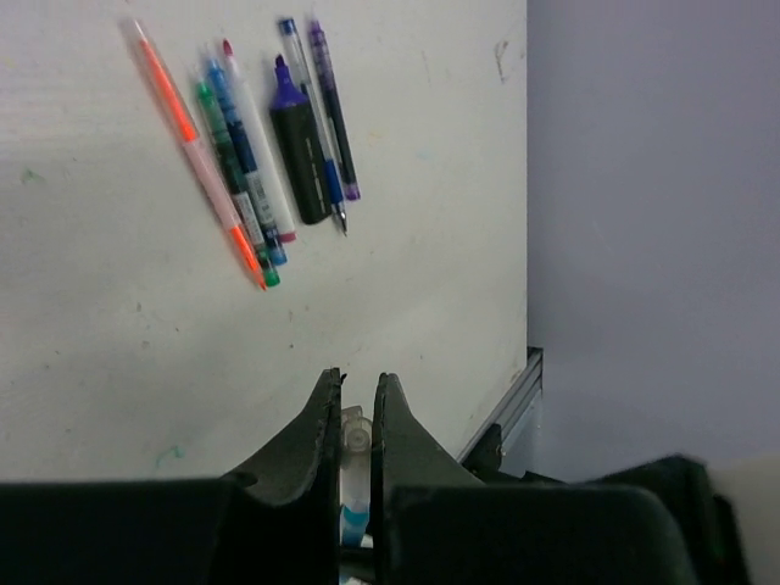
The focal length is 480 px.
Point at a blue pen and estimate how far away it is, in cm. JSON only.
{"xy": [215, 72], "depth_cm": 23.9}
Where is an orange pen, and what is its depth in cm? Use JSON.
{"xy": [204, 167], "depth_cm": 23.7}
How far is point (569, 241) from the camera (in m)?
0.699
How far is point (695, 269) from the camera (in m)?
0.624
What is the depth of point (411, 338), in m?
0.445
